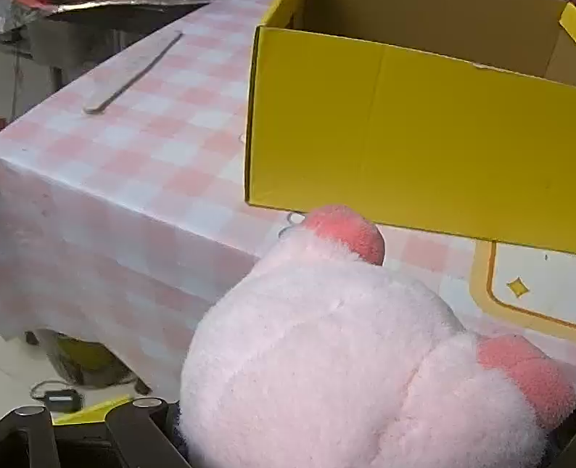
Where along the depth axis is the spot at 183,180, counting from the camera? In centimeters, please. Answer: 35.8 centimeters
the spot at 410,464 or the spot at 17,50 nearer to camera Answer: the spot at 410,464
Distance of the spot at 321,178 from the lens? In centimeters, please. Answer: 32.4 centimeters
